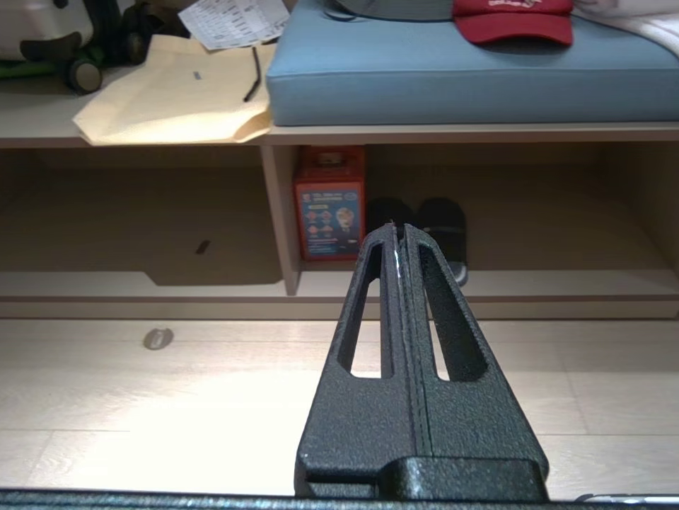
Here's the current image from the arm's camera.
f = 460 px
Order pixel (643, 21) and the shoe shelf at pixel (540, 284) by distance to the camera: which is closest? pixel (643, 21)
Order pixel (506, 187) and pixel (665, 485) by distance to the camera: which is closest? pixel (665, 485)
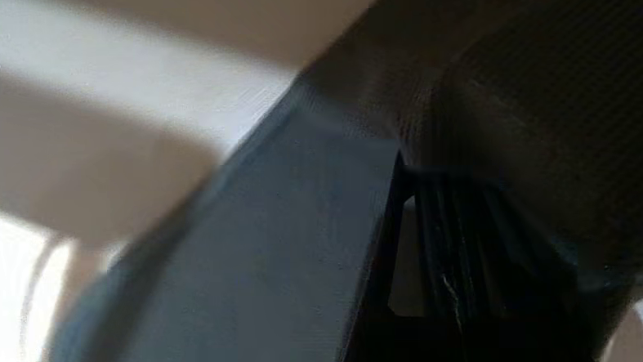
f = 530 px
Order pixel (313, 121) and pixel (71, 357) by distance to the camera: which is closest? pixel (313, 121)
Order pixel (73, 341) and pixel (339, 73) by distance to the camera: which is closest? pixel (339, 73)
